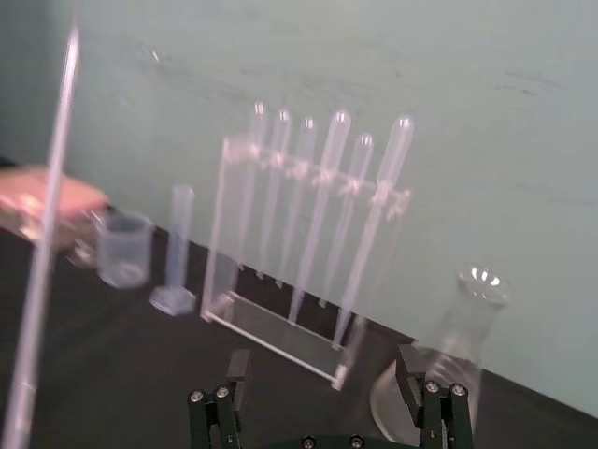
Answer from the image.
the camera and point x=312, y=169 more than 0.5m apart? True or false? False.
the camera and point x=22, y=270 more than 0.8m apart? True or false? False.
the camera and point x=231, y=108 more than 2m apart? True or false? False.
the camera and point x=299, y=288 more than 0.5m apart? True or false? False.
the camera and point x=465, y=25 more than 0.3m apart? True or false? True.
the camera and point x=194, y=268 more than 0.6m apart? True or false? False.
